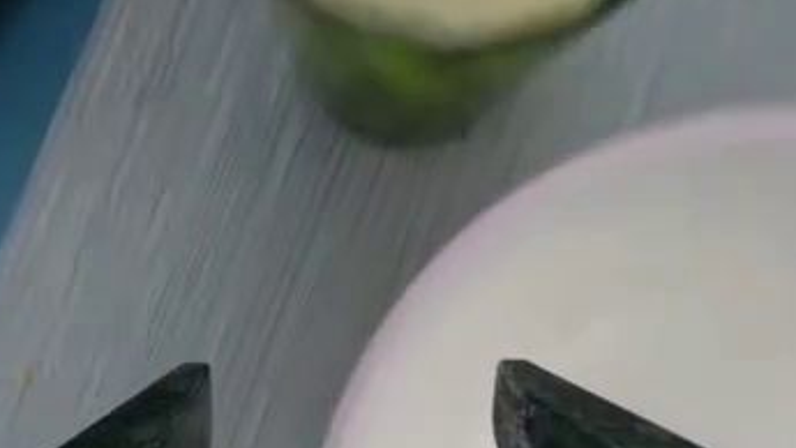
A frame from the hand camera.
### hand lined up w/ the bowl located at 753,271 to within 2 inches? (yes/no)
No.

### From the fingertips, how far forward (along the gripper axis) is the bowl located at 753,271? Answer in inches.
3.2 inches.

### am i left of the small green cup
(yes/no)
Yes.

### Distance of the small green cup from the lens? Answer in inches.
6.2 inches.

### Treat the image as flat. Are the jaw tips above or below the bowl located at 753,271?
Below.

